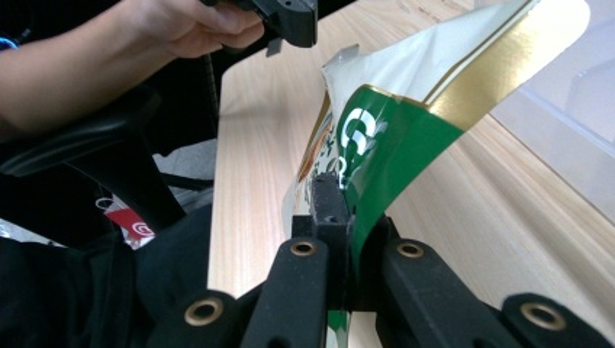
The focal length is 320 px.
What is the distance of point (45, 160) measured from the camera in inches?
14.30

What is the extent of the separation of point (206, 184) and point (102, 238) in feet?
3.356

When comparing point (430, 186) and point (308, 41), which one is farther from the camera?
point (430, 186)

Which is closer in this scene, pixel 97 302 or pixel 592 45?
pixel 592 45

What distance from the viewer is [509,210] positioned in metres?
0.170

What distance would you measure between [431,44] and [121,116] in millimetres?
348

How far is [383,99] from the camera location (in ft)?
0.260

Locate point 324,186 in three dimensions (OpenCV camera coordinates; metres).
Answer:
(0.005, 0.004, 0.096)

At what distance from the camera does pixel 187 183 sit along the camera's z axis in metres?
1.340

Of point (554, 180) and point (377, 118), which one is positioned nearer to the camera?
point (377, 118)

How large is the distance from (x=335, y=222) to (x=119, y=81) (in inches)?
12.56

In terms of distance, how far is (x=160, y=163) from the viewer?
5.394 ft

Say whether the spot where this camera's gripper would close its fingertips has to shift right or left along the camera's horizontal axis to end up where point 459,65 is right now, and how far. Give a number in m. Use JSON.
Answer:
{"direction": "right", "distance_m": 0.019}

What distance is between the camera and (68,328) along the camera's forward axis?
9.93 inches

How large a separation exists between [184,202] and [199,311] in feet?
4.595

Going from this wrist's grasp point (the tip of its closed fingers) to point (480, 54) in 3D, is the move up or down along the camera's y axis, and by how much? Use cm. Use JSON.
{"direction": "up", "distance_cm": 2.8}

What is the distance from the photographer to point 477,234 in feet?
0.554

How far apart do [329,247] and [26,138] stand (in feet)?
1.454

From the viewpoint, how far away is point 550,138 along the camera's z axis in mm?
154

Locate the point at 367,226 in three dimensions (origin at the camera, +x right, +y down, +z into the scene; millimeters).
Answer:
(14, 12, 72)

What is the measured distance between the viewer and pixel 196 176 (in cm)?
143.7

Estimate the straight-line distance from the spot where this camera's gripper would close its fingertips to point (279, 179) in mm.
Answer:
156

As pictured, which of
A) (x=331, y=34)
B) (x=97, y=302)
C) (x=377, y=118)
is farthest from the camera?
(x=331, y=34)

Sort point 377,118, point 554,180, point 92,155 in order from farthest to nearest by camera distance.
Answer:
1. point 92,155
2. point 554,180
3. point 377,118

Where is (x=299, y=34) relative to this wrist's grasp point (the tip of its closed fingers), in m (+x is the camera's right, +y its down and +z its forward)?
(-0.013, -0.077, 0.045)

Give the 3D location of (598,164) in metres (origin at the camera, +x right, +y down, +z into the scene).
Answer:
(0.120, -0.004, 0.130)

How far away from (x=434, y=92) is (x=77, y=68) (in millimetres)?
347
